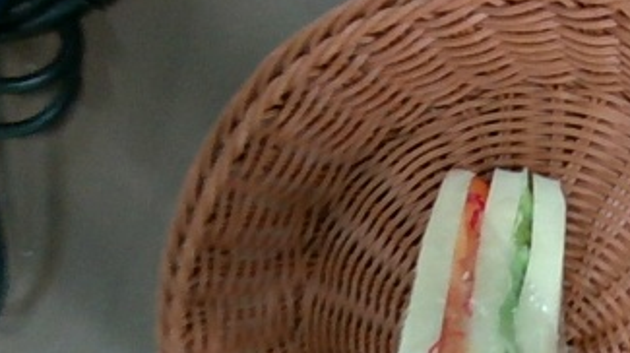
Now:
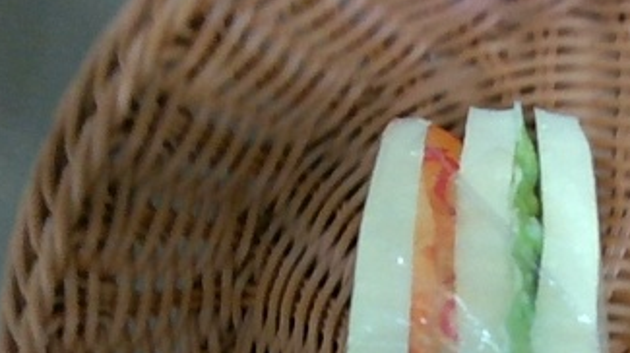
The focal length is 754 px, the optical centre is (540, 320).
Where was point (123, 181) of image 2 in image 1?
[237, 191]
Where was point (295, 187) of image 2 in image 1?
[343, 193]
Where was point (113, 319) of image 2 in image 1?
[227, 278]
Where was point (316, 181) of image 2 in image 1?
[358, 189]
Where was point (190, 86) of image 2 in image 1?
[280, 132]
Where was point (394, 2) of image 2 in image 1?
[407, 79]
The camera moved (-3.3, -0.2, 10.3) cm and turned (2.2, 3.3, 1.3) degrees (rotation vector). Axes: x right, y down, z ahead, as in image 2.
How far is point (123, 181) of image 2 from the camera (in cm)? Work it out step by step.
In image 1: (237, 191)
Lens distortion: small
With the camera's turn undone = (237, 191) rotated by (-2.2, -3.3, -1.3) degrees = (185, 225)
Parallax in x = 185 - 123 = 62 px
Pixels from centre = 185 - 540 = -355 px
Depth = (focal length · move right - pixels from centre · move ahead) / parallax = (754 · (-3.3) - (-355) · 10.3) / 62 = (-2488.2 - (-3656.5)) / 62 = 1168.3 / 62 = 18.8 cm
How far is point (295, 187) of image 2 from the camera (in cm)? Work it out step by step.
In image 1: (343, 193)
Lens distortion: small
With the camera's turn undone = (343, 193) rotated by (-2.2, -3.3, -1.3) degrees = (295, 226)
Parallax in y = 226 - 187 = 39 px
Pixels from centre = 226 - 320 = -94 px
Depth = (focal length · move down - pixels from centre · move ahead) / parallax = (754 · (-0.2) - (-94) · 10.3) / 39 = (-150.8 - (-968.2)) / 39 = 817.4 / 39 = 21.0 cm
